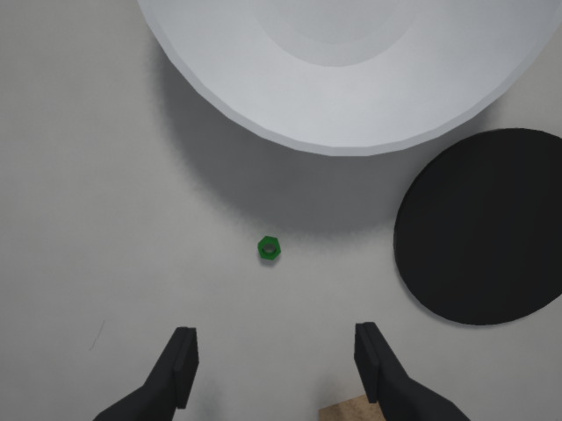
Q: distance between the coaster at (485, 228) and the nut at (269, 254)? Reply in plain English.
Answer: Straight line: 101mm.
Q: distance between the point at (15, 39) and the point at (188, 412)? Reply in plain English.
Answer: Straight line: 194mm.
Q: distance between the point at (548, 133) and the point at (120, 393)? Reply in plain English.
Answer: Straight line: 243mm.
